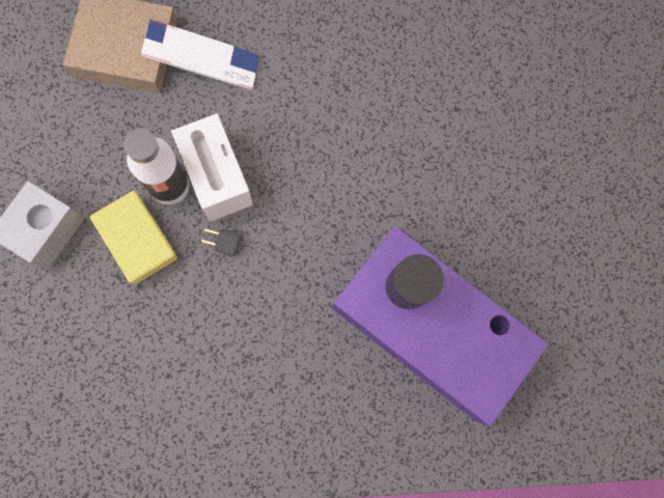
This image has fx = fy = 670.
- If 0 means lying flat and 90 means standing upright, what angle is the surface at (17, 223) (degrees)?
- 0 degrees
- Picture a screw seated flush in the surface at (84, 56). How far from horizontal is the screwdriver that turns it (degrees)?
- 90 degrees
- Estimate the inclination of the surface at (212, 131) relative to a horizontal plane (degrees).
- 0 degrees
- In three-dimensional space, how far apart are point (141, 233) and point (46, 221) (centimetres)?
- 10 cm
